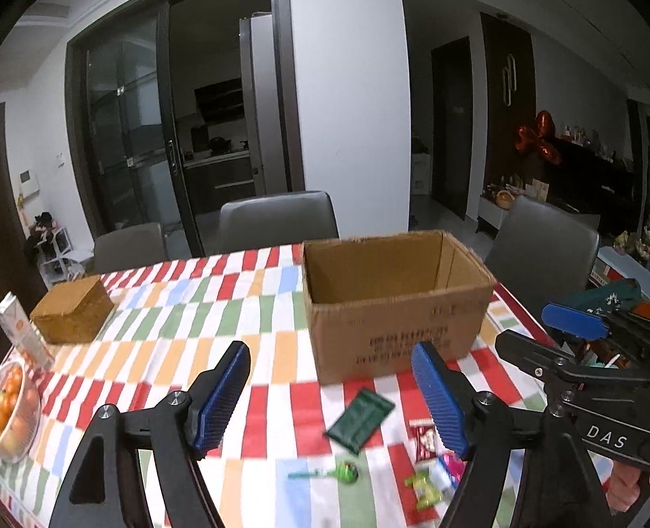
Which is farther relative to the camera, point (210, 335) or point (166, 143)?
point (166, 143)

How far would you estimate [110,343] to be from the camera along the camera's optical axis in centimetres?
41.9

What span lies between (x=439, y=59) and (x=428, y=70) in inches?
12.49

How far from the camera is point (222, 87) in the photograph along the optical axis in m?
2.67

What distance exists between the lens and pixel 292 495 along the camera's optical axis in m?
0.21

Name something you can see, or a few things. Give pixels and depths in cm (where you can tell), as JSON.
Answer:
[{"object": "drink carton", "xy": [18, 327]}, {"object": "brown woven box", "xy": [72, 310]}, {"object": "yellow-green sweet", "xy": [424, 489], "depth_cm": 19.2}, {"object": "open cardboard box", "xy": [395, 310], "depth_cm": 27.4}, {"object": "striped tablecloth", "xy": [203, 310], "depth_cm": 51.0}, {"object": "dark green packet", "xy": [359, 419], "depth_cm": 28.6}]

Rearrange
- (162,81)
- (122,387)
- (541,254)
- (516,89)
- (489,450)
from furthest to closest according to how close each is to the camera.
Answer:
(516,89), (162,81), (541,254), (122,387), (489,450)

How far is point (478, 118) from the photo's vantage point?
2.02 m

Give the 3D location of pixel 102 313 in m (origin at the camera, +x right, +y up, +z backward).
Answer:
(-0.546, -0.113, -0.483)

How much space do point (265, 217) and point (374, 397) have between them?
641 mm

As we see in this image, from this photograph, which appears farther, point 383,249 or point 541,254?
point 541,254

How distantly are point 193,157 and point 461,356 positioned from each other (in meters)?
3.89

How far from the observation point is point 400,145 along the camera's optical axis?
4.312 ft

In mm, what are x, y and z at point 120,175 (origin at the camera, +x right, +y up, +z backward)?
(-1343, 595, -1321)

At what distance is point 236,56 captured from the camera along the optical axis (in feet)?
8.07

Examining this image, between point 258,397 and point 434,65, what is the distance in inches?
149.27

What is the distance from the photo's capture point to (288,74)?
1089 mm

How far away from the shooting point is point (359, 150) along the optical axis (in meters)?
1.32
